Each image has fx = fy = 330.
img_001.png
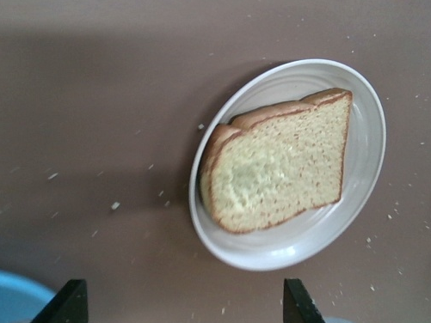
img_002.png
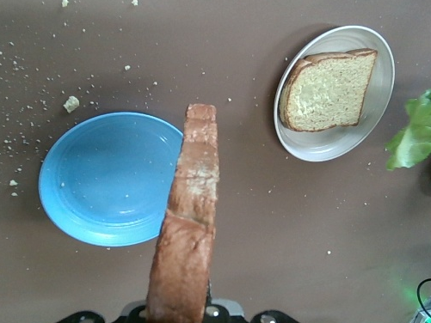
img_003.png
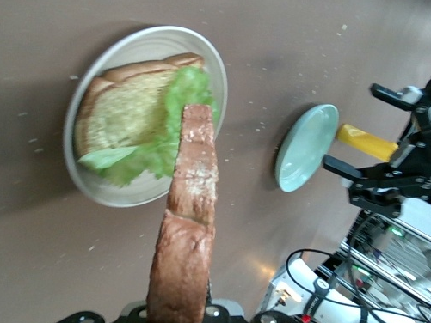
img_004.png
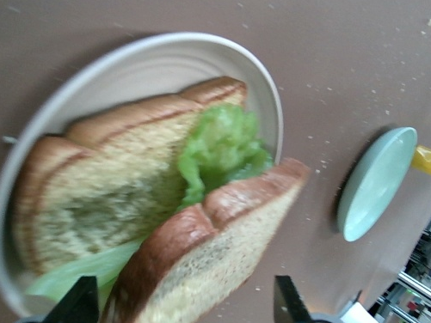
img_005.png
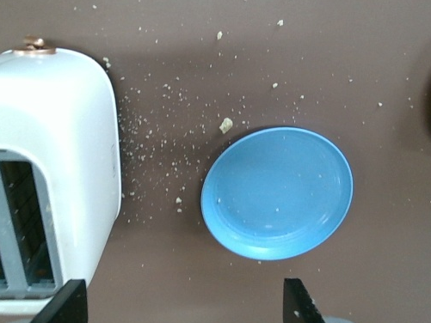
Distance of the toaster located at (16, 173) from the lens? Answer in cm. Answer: The camera is separated from the toaster located at (16, 173) by 26.8cm.
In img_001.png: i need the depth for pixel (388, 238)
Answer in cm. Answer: Looking through the camera, pixel (388, 238) is about 42.7cm away.
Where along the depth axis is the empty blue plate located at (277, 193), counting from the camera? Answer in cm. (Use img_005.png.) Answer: Relative to the camera, the empty blue plate located at (277, 193) sits at a depth of 45.2cm.
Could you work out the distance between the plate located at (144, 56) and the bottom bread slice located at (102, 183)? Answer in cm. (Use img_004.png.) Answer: The direct distance between the plate located at (144, 56) and the bottom bread slice located at (102, 183) works out to 6.6cm.
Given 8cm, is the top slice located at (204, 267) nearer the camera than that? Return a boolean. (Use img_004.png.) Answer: false
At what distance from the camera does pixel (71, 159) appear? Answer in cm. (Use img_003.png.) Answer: The camera sees pixel (71, 159) at a depth of 28.7cm.
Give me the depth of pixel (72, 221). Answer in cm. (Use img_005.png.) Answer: Looking through the camera, pixel (72, 221) is about 26.9cm away.
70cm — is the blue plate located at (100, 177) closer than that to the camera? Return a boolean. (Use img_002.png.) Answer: true
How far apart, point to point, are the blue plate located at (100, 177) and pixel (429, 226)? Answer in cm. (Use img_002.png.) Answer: Measured point to point, the blue plate located at (100, 177) and pixel (429, 226) are 74.2cm apart.
